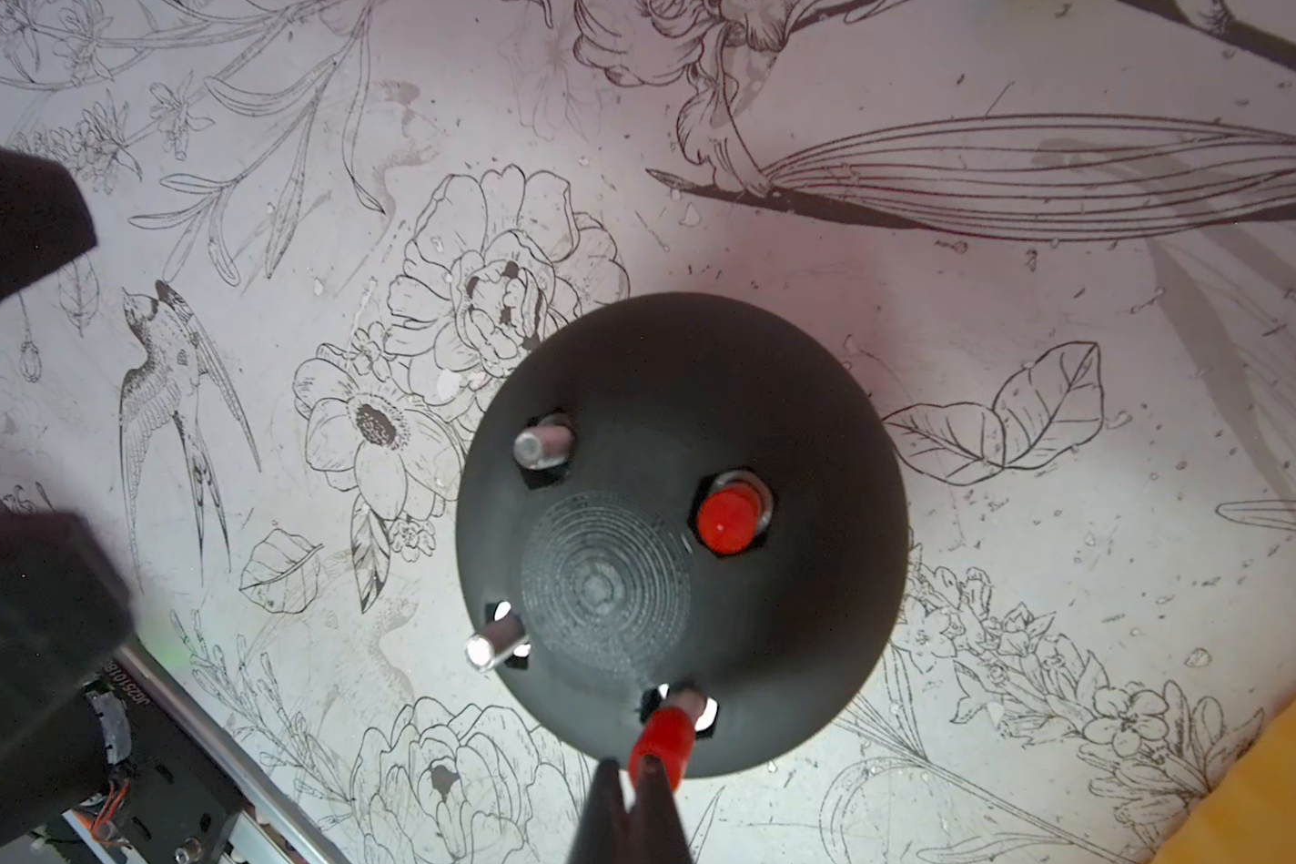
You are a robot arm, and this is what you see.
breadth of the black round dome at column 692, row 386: 99mm
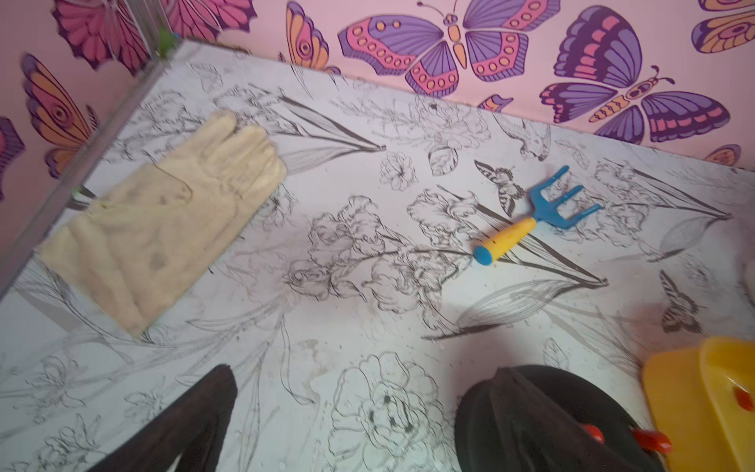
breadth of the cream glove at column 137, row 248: 134mm
